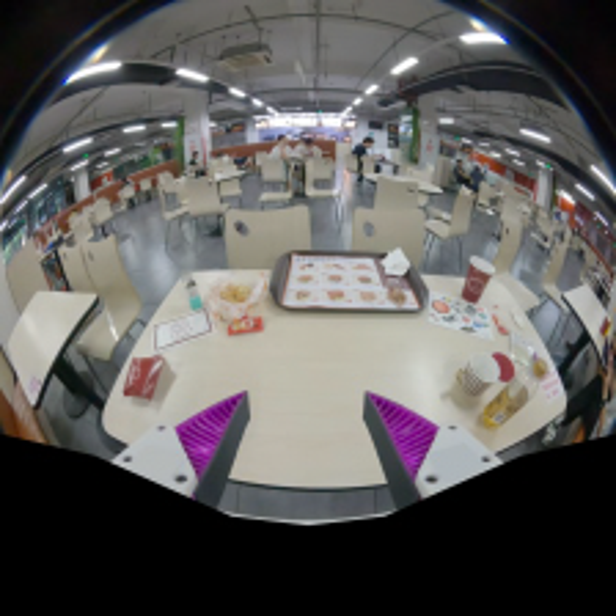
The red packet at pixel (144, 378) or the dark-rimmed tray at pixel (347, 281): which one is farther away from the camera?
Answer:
dark-rimmed tray
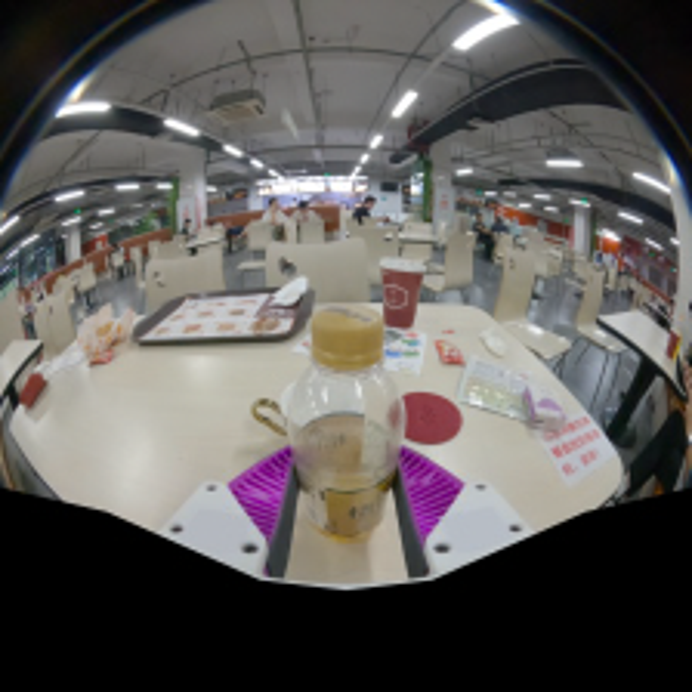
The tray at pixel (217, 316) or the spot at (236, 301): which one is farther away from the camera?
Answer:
spot at (236, 301)
